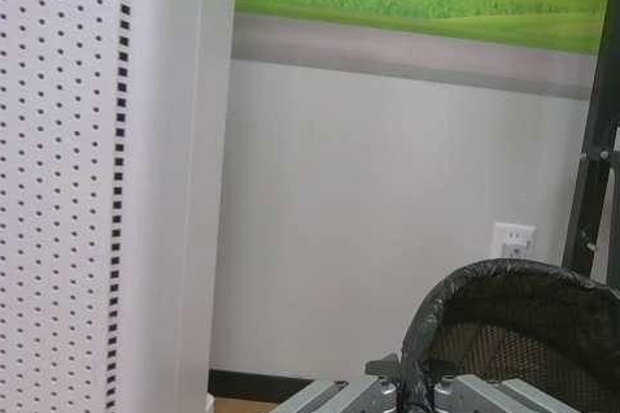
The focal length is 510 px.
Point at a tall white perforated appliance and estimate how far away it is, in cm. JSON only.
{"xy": [100, 31], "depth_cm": 46.3}
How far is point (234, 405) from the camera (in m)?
1.050
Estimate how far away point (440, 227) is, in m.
1.033
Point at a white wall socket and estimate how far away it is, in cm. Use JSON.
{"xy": [512, 239], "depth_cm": 102.5}
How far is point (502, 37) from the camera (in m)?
0.974
